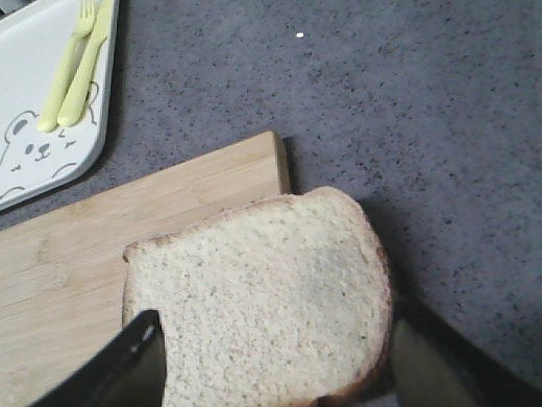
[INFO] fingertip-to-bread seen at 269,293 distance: 121 mm
